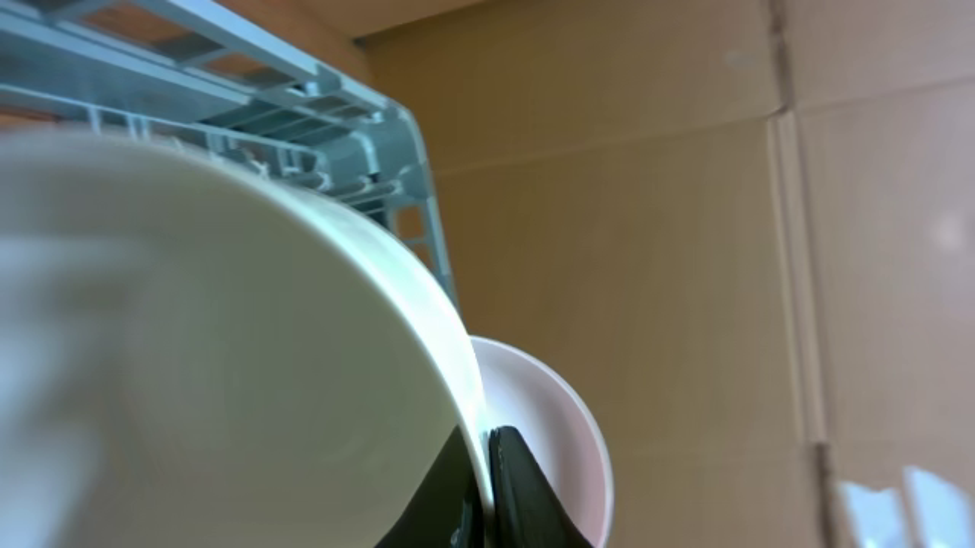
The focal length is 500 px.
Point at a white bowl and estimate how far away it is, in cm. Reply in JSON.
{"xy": [537, 404], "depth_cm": 27.3}
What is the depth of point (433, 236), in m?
0.415
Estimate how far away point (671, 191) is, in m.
0.544
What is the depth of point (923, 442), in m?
0.534
